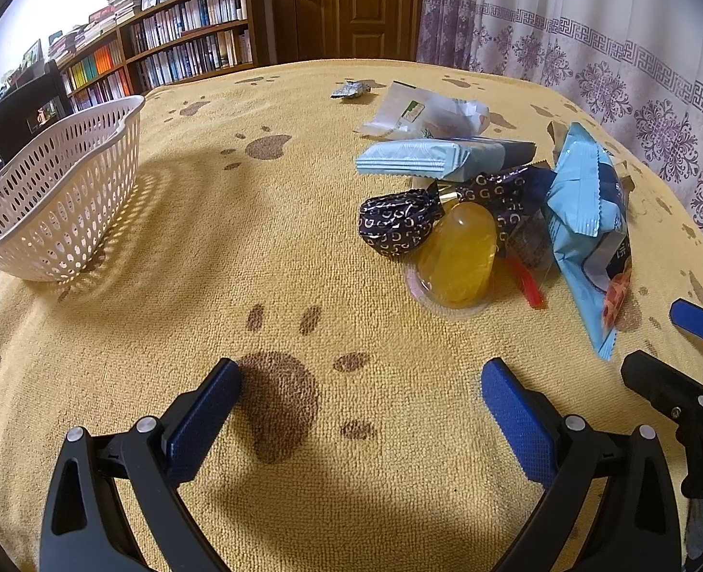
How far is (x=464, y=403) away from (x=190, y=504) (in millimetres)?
115

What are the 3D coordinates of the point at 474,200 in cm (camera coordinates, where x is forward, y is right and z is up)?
(11.2, 5.0, 3.5)

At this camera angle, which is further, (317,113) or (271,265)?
(317,113)

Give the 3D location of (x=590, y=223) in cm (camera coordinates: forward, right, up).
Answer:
(8.5, 9.2, 2.3)

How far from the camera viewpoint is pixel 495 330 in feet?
0.40

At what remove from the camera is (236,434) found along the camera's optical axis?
0.319 feet

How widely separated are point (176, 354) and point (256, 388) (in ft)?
0.14

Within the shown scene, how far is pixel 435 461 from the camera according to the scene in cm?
9.2

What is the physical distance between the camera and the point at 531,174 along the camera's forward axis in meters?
0.10

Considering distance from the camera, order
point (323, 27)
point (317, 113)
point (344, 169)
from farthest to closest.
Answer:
point (323, 27), point (317, 113), point (344, 169)

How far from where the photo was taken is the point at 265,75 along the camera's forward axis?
0.35 meters

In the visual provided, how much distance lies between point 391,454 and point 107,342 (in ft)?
0.47

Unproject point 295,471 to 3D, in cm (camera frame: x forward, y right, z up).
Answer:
(9.0, -2.0, -6.6)

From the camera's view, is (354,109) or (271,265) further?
(354,109)

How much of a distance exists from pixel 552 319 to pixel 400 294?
0.266 feet

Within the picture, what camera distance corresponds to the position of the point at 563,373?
0.355 ft

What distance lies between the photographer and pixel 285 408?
10.5 cm

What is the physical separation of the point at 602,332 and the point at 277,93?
0.38 metres

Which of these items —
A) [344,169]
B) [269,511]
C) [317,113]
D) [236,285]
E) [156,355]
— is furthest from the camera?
[317,113]

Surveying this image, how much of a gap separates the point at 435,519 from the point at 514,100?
1.555ft

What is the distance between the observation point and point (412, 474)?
89 millimetres

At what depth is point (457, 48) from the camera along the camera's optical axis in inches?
36.58
